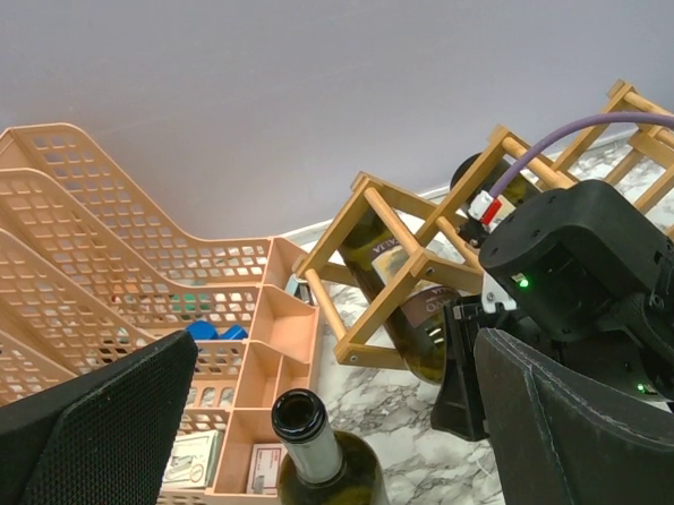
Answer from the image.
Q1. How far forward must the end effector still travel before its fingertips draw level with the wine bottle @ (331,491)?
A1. 1.2 centimeters.

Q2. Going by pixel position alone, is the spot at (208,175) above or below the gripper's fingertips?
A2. Above.

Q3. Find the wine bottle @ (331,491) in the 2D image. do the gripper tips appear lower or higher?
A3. Higher.

